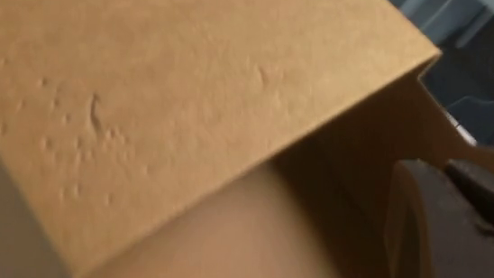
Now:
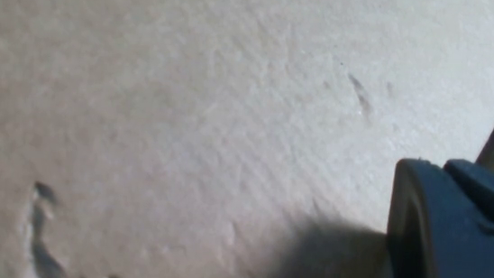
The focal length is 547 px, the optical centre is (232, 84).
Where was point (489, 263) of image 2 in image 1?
on the gripper
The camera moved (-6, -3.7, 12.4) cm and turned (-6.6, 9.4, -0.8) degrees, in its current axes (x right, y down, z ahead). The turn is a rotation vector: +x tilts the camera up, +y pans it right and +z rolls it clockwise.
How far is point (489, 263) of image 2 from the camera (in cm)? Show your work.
In image 1: it moves with the camera, so can't triangulate
Depth by eye ≈ 7.7 cm
